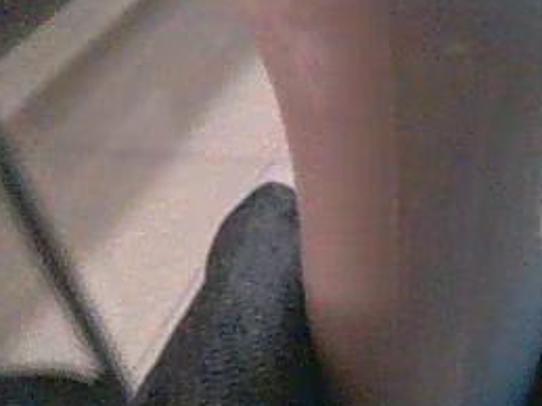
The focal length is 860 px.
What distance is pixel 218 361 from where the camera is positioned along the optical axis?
0.213ft

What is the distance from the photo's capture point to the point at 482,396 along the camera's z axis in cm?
6.5

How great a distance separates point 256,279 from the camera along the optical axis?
0.237ft

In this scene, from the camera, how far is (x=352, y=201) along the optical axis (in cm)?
5.7

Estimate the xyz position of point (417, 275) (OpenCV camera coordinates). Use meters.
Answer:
(0.010, 0.005, 0.058)

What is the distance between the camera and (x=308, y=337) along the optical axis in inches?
2.76

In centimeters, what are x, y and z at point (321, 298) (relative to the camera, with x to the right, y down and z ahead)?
(0.4, 0.7, 6.5)

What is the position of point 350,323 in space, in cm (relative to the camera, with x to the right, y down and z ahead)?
(0.6, 0.9, 6.3)

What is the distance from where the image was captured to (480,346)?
6.2 centimetres

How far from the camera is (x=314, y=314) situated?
0.067 m

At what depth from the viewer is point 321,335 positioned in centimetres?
6.7

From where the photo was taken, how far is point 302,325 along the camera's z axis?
0.229 feet
